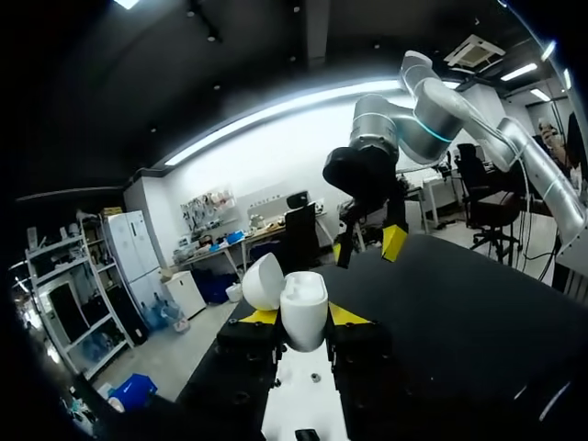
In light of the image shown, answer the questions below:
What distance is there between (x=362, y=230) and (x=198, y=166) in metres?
3.113

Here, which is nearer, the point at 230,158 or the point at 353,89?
the point at 353,89

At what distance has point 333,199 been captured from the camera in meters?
3.049

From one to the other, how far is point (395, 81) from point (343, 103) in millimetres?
1042

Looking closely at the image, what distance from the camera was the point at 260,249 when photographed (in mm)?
2601

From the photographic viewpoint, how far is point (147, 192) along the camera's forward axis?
103.84 inches

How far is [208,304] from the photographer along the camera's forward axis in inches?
101.57

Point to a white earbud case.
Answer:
(303, 304)

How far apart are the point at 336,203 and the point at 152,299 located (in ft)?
11.171

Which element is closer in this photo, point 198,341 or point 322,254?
point 198,341

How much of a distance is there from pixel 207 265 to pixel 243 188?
4.861 ft

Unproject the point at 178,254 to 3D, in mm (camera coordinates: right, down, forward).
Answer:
(-2180, 398, 2743)

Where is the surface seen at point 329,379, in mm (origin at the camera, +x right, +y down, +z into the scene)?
(30, 204, 208)

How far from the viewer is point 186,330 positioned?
1.884 m

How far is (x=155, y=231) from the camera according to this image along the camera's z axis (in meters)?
2.671

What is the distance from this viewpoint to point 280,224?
2.706 meters

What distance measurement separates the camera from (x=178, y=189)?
3.184m

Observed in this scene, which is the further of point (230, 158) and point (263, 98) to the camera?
point (230, 158)
